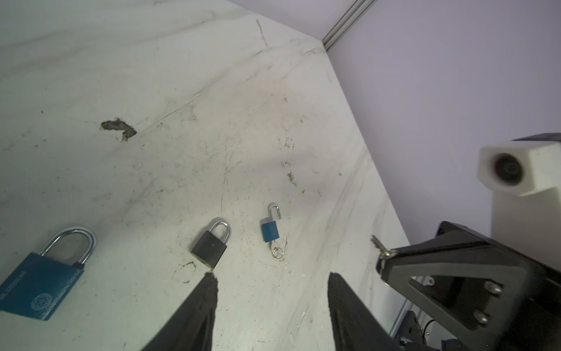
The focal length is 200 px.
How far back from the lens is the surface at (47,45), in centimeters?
around 21.1 cm
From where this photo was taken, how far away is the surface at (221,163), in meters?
around 0.288 m
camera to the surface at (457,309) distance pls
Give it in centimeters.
around 14.3 cm
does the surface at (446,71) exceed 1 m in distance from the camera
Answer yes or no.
no
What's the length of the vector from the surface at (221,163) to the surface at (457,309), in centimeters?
around 27.7 cm
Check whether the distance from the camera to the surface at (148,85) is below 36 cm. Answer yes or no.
yes
